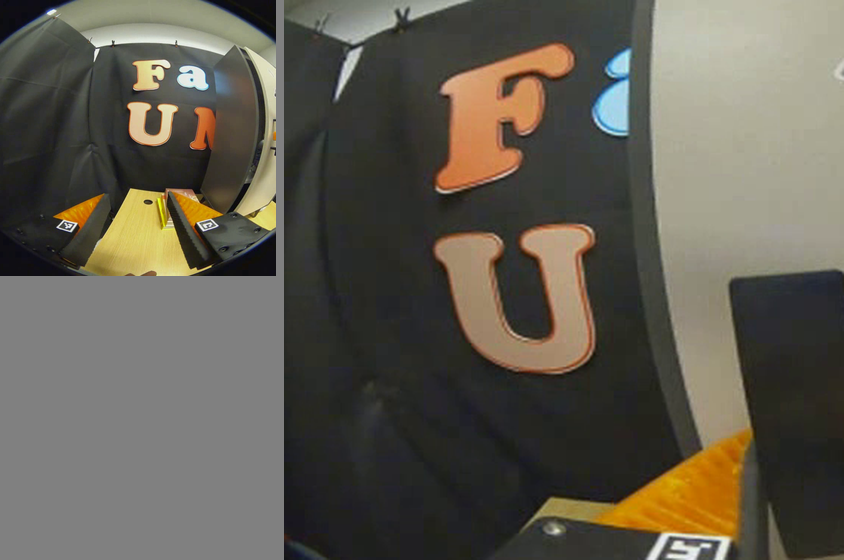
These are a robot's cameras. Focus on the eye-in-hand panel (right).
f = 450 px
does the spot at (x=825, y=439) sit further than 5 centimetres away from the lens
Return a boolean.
true
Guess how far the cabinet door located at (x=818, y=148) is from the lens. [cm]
13.7 centimetres
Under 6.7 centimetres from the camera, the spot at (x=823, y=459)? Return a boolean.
false
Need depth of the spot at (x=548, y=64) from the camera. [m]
0.675 metres
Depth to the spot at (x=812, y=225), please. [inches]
5.5 inches
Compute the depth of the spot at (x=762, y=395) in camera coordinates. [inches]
4.5 inches
